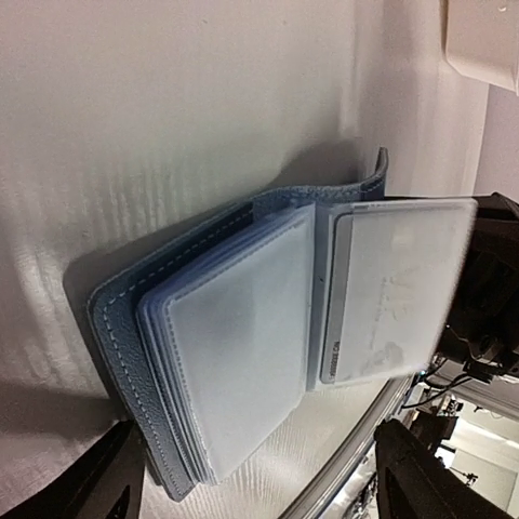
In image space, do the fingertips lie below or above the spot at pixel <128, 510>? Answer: In the frame, the fingertips are above the spot at pixel <128, 510>.
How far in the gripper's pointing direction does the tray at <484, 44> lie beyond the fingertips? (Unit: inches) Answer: 8 inches from the fingertips.
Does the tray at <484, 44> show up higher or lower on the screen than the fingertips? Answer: The tray at <484, 44> is higher in the picture.
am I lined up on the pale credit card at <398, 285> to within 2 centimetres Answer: no
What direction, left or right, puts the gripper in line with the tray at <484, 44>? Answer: My answer: right.
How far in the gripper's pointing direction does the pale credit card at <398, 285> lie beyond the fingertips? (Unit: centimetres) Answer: 5 centimetres.
